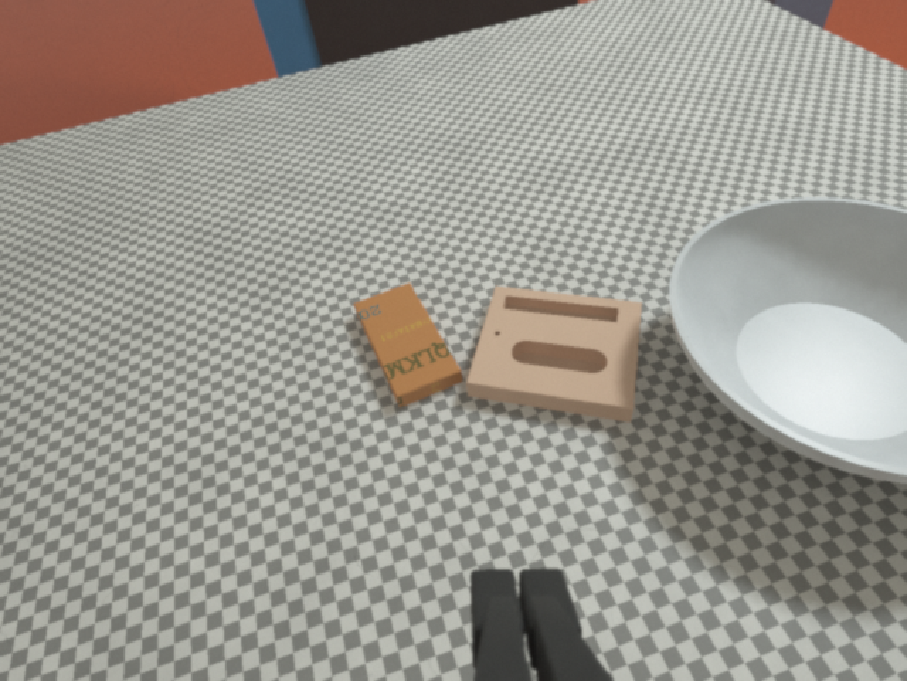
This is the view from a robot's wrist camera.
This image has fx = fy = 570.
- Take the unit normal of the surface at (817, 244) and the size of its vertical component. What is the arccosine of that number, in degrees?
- 46°
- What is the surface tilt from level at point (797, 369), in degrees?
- 0°
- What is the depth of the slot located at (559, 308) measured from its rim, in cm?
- 0.9 centimetres
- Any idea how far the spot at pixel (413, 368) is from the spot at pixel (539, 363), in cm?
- 8.6 centimetres
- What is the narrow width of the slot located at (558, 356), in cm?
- 2.0 centimetres
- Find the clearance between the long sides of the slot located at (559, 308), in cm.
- 1.3 centimetres
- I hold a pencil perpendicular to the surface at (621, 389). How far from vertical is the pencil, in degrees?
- 0°
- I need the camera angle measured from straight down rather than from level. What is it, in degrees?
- 41°
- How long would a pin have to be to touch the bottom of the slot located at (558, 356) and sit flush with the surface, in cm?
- 1.4 centimetres
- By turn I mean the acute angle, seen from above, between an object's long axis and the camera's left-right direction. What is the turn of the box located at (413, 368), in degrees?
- 66°
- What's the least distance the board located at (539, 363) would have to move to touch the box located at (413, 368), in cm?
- 0.6 centimetres
